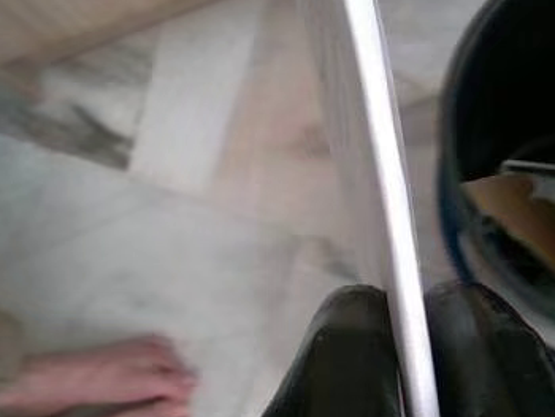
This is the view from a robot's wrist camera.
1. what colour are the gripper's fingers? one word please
black
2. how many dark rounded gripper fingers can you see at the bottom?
two
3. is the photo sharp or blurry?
it's fairly blurry, especially on the floor and the foot.
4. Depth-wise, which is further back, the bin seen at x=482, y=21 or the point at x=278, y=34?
point at x=278, y=34
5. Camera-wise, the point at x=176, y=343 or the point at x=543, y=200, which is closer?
point at x=543, y=200
